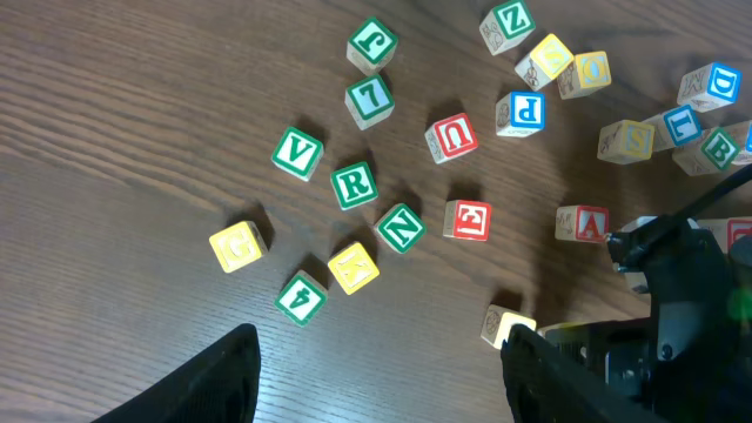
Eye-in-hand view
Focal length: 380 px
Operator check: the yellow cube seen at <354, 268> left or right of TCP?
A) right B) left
B
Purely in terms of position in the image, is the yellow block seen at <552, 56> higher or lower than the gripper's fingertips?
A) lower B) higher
B
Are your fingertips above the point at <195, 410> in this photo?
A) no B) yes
B
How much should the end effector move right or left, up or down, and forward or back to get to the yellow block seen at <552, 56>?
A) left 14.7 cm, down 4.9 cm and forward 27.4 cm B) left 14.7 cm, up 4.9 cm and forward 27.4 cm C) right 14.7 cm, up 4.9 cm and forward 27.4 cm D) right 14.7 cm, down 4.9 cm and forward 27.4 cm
C
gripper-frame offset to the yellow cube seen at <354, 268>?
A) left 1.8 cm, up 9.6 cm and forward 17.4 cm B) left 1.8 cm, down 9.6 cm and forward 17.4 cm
B
